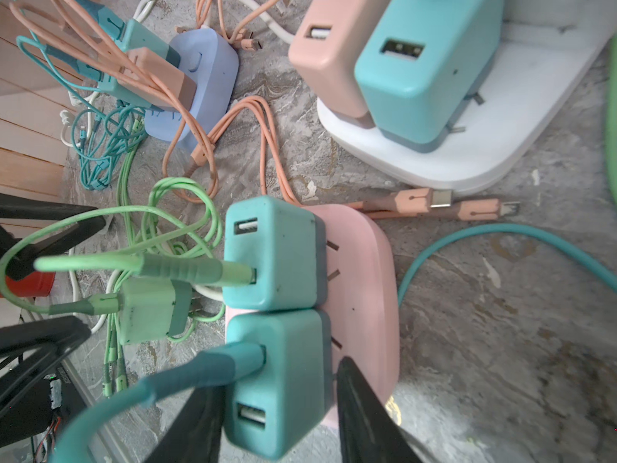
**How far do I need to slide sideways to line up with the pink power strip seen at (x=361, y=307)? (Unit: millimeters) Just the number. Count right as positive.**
38

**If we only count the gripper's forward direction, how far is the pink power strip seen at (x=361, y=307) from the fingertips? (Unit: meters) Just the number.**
0.022

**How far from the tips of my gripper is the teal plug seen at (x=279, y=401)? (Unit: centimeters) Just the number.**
1.6

